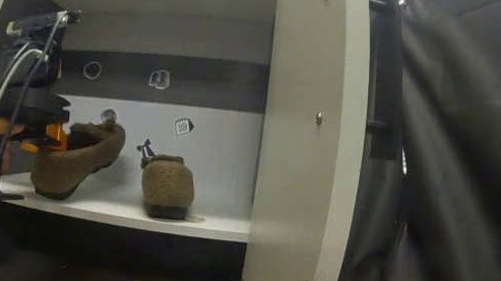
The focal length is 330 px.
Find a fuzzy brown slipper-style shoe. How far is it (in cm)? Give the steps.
Pixel: (166, 174)
Edges: (142, 187), (193, 187)
Size in pixels = 193 − 142 = 51 px
Actual size ≈ 7.2 cm
Distance = focal length × actual size ÷ size in pixels = 330 × 7.2 ÷ 51 = 46.6 cm
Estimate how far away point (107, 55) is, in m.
0.69
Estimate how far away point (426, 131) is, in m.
1.02
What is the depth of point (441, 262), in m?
0.83
